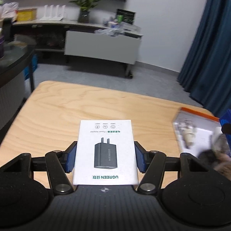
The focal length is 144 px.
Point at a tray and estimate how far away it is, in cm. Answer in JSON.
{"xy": [201, 115], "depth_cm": 31.9}
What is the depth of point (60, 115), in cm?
29.2
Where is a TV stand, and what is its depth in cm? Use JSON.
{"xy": [99, 46], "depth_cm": 106.8}
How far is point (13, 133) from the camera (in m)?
0.228
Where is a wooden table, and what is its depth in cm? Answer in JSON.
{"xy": [60, 111], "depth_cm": 30.0}
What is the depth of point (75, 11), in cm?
118.9
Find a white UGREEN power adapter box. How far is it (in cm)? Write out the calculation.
Location: (105, 152)
Endpoints: (76, 152), (134, 152)
Size in the image = 134 - 76 = 58 px
True size ≈ 5.5 cm
Distance = focal length * true size / size in the image = 144 * 5.5 / 58 = 13.7 cm
